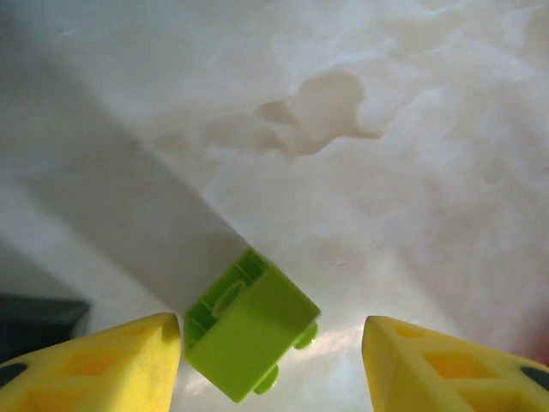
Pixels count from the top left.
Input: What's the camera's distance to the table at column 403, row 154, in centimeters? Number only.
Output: 12.7
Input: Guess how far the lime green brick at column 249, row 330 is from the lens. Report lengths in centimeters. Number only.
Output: 8.7
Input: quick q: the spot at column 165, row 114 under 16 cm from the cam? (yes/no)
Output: yes
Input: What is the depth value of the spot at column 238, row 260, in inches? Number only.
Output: 4.4
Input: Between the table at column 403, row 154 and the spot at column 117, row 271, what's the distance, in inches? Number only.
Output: 4.3
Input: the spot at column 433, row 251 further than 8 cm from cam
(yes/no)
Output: yes
